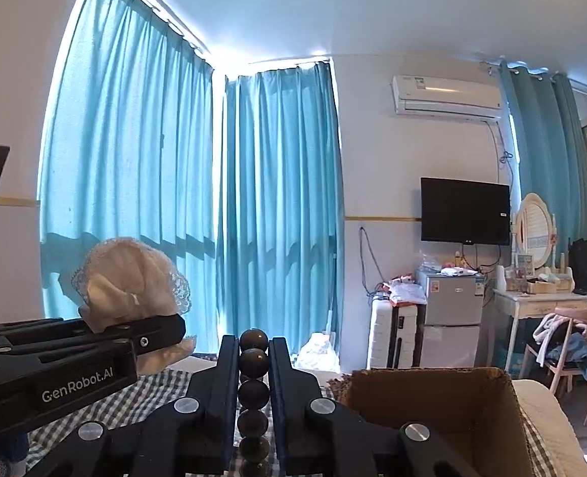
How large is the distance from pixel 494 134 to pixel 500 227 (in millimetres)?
716

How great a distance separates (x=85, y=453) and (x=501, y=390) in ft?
1.434

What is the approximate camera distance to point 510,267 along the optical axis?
181.1 centimetres

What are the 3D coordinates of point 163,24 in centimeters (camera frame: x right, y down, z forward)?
(-75.3, -138.0, 150.3)

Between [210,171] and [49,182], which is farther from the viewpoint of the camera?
[210,171]

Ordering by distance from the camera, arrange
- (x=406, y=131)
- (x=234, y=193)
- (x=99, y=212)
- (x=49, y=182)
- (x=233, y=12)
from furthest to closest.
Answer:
(x=234, y=193) > (x=406, y=131) > (x=233, y=12) > (x=99, y=212) > (x=49, y=182)

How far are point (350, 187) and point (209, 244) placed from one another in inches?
43.52

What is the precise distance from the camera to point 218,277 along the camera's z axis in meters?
2.343

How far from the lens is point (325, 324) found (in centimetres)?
228.0

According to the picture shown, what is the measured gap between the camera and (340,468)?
5.3 cm

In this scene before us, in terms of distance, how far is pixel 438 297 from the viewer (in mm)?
1697

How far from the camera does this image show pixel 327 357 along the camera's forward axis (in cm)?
167.5

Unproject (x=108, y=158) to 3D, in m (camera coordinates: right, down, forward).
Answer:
(-0.786, -0.367, 1.159)

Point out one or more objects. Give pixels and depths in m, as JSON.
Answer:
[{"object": "open cardboard box", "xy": [435, 410], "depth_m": 0.355}]

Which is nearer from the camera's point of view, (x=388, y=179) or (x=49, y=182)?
(x=49, y=182)

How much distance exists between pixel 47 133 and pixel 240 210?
5.441 ft

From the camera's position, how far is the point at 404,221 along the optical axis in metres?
2.114

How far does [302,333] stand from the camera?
2.319m
